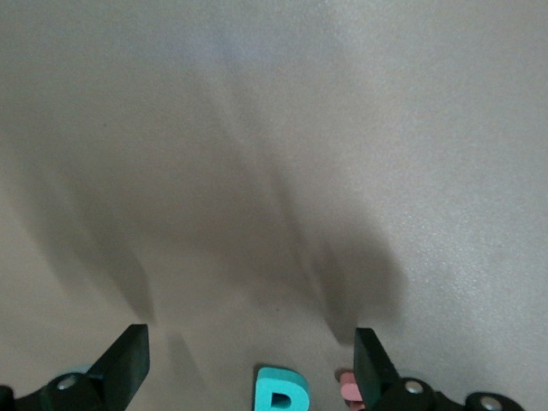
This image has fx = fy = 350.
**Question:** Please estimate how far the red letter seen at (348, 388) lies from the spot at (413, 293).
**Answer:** about 2 inches

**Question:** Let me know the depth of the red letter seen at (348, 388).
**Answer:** about 6 inches

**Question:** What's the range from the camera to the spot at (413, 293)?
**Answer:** about 6 inches

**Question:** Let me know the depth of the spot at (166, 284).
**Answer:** about 6 inches

